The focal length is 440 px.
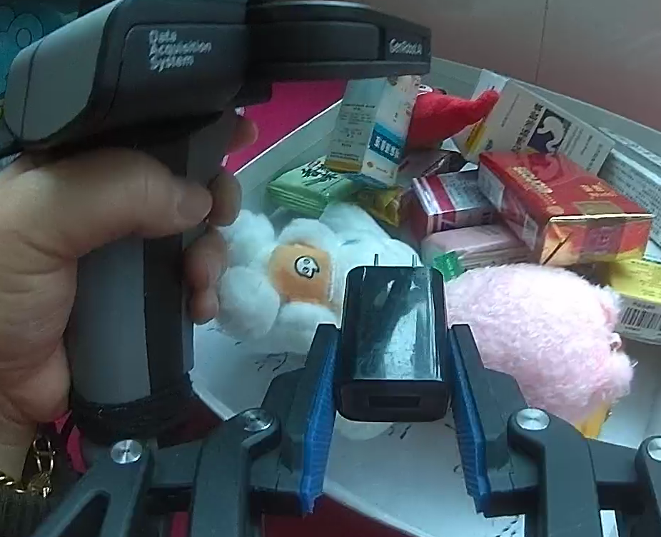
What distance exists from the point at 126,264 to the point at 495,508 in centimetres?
10.5

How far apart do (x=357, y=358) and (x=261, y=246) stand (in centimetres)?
8.5

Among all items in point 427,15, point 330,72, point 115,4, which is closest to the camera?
point 115,4

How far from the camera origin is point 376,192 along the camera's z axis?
0.243 meters

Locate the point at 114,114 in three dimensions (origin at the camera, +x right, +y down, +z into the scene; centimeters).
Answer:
(-4.3, -2.8, 7.5)

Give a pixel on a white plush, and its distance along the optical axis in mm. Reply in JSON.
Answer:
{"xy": [284, 275], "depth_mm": 167}

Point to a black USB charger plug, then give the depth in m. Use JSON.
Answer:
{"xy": [391, 309], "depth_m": 0.119}

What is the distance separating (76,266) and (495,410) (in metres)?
0.105

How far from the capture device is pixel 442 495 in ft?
0.514

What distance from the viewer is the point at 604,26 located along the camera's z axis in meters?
0.276

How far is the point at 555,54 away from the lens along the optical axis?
0.322 m

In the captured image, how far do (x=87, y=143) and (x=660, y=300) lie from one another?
203 millimetres

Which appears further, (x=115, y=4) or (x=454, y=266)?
(x=454, y=266)

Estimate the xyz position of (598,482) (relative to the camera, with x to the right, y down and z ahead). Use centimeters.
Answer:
(4.6, 4.1, 6.2)

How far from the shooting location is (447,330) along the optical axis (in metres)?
0.118

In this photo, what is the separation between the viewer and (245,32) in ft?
0.296

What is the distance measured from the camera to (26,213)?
0.267 feet

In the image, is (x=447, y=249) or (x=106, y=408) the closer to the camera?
(x=106, y=408)

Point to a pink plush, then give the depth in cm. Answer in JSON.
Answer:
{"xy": [540, 337], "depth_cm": 12.4}

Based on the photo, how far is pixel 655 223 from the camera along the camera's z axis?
0.175 m
